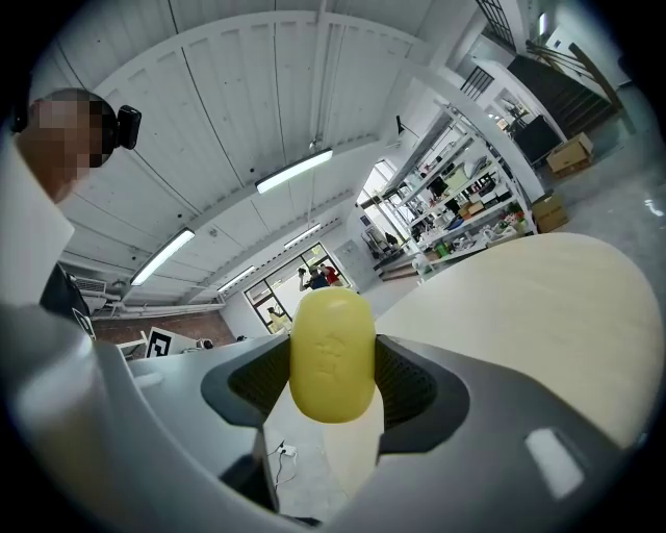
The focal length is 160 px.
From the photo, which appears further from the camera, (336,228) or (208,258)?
(336,228)

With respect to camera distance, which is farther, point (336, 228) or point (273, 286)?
point (336, 228)

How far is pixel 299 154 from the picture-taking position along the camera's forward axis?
211.0cm

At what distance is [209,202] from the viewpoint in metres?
1.770

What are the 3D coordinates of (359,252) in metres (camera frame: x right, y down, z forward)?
(0.870, -0.315, 5.113)

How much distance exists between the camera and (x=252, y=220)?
2801 millimetres

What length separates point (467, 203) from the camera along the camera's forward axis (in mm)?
1678

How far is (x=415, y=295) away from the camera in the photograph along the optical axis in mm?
817

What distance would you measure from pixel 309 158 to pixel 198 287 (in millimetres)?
3968

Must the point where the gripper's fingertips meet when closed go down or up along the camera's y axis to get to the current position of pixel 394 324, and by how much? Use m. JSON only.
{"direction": "down", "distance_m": 0.242}

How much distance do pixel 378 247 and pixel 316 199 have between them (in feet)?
8.749

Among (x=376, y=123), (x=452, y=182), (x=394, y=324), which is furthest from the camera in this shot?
(x=376, y=123)

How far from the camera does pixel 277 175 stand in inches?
69.73

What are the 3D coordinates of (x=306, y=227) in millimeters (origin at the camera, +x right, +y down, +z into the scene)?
(-753, -982, 4378)

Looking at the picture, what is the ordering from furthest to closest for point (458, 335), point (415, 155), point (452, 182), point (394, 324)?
point (415, 155), point (452, 182), point (394, 324), point (458, 335)

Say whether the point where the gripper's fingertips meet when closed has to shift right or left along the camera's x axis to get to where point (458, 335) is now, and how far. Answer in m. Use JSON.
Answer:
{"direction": "right", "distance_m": 0.365}

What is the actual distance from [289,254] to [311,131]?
3373 millimetres

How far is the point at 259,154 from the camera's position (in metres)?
1.685

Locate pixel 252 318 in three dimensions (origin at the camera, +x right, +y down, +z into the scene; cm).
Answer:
(-239.2, 166.3, 424.0)

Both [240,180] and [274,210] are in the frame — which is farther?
[274,210]

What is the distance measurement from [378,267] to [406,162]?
3490 mm

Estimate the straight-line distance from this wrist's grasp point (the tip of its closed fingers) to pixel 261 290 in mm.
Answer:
4861

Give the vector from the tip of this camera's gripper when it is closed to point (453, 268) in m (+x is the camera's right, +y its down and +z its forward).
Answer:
(0.675, -0.019, 0.647)

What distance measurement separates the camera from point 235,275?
13.046 feet

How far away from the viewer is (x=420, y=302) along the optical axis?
0.700 metres

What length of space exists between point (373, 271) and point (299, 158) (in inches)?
154.19

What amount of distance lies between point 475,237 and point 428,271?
3.776ft
